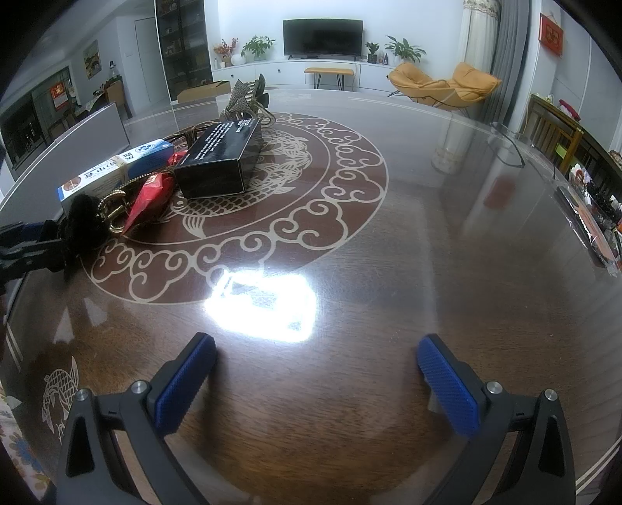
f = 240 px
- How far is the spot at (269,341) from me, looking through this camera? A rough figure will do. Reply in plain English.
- Somewhere near 12 centimetres.
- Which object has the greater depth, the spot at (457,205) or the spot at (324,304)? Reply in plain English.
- I'd go with the spot at (457,205).
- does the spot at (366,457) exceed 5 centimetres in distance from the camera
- yes
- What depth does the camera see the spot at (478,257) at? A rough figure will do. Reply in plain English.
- It's 16 centimetres away.
